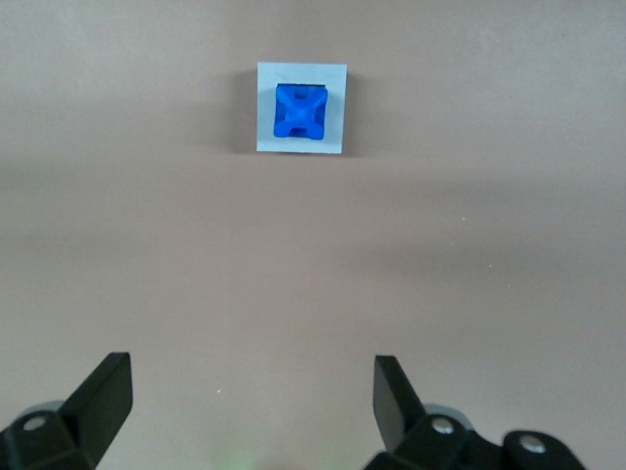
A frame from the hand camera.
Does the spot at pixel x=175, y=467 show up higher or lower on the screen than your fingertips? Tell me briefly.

The spot at pixel x=175, y=467 is lower in the picture.

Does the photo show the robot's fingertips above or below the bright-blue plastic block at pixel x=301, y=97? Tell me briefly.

The robot's fingertips appear below the bright-blue plastic block at pixel x=301, y=97 in the photo.

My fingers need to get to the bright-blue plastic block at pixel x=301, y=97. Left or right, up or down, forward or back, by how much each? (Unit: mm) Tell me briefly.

Roughly 24 millimetres to the right, 135 millimetres up and 291 millimetres forward.

